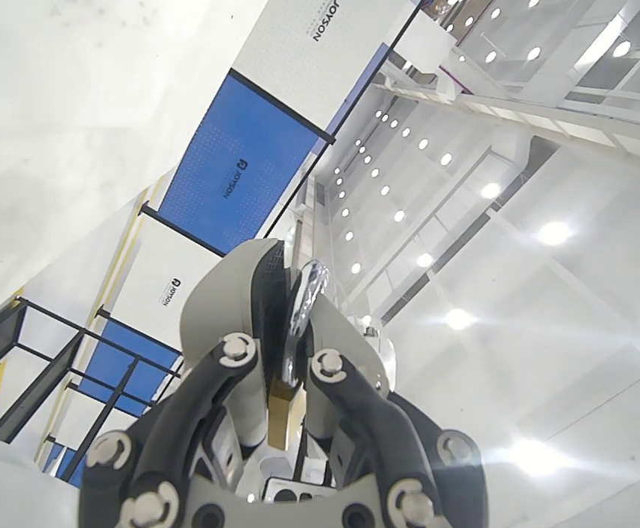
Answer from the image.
Q1. How much distance separates the camera from the spot at (606, 106) in cm?
A1. The camera is 802cm from the spot at (606, 106).

Q2. Which of the spot at (256, 82) and the spot at (511, 254) is at the front, depth-wise?
A2. the spot at (256, 82)

Q3. The spot at (117, 139) vs the spot at (54, 294): is the first one farther from the camera? Answer yes or no.
A3. No

